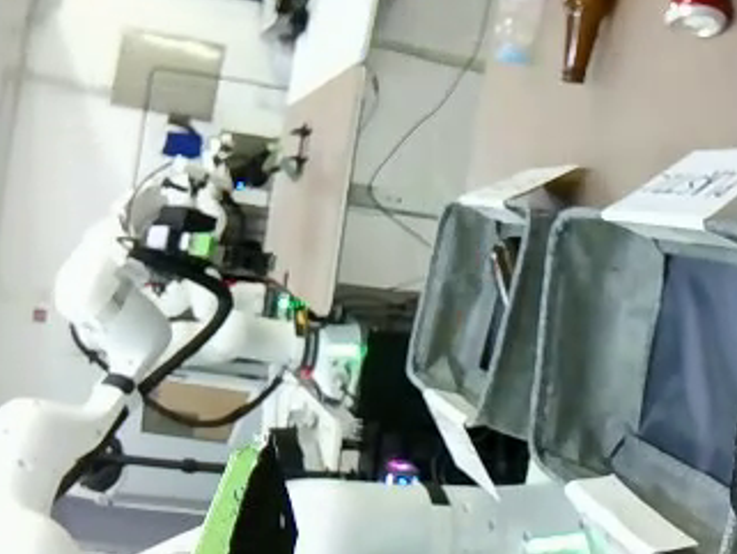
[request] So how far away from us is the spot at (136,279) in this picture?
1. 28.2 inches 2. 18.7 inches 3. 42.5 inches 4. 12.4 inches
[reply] 3
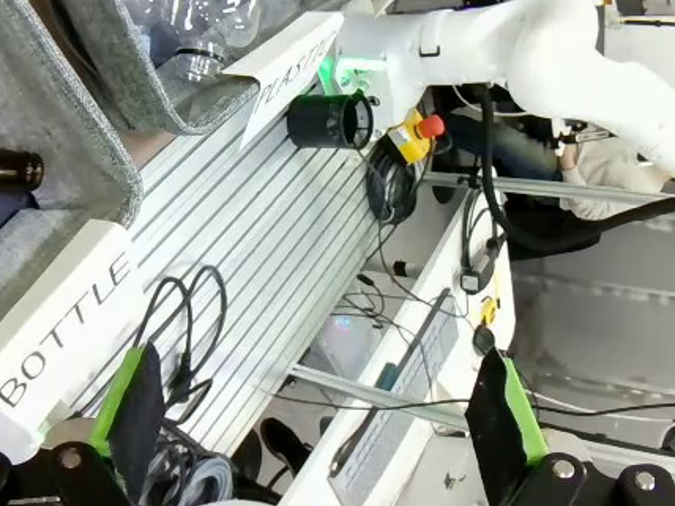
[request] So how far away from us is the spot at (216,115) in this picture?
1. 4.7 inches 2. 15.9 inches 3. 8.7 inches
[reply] 2
